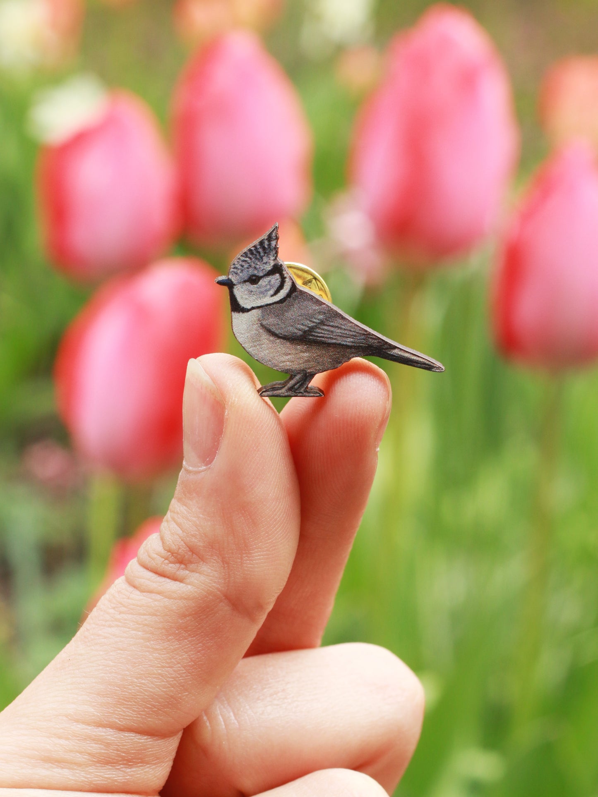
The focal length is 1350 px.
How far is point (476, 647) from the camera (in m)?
0.336
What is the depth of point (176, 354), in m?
0.313
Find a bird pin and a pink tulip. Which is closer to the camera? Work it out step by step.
Bird pin: at (297, 323), depth ≈ 22.9 cm
Pink tulip: at (136, 364), depth ≈ 31.3 cm
Depths: 22.9 < 31.3
Answer: bird pin
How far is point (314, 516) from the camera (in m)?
0.239
